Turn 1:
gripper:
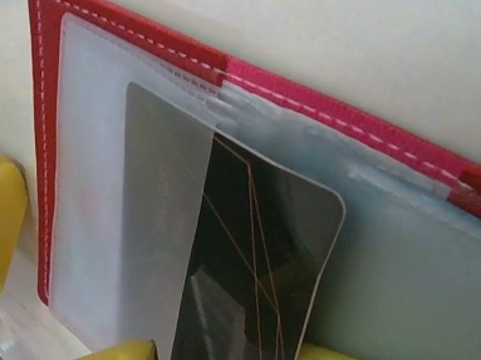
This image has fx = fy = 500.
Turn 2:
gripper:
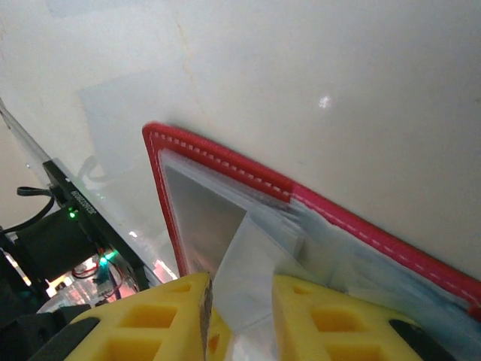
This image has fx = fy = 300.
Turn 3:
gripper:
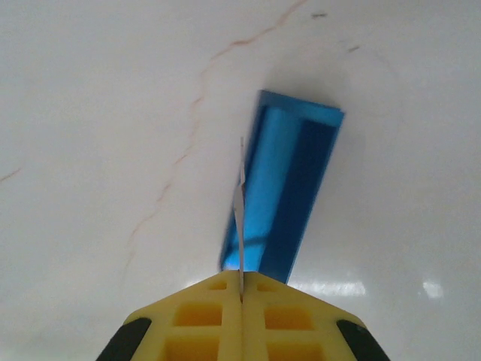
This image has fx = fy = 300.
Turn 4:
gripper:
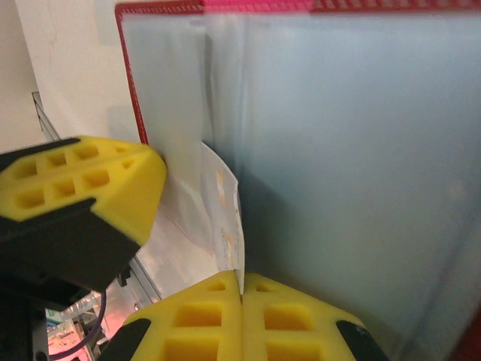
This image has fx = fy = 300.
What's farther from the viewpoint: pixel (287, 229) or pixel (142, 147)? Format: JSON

{"answer": "pixel (142, 147)"}

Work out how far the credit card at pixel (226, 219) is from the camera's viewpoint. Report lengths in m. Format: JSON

{"answer_m": 0.108}

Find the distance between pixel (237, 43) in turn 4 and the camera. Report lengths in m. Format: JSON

{"answer_m": 0.091}

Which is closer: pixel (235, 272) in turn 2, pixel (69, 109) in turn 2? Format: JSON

{"answer": "pixel (235, 272) in turn 2"}

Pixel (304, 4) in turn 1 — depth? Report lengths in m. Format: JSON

{"answer_m": 0.079}

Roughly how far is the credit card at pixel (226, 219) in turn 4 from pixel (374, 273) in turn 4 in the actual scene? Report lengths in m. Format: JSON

{"answer_m": 0.052}

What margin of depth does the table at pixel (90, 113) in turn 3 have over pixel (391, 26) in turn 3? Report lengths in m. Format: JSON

{"answer_m": 0.056}

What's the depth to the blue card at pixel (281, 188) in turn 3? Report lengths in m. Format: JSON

{"answer_m": 0.160}

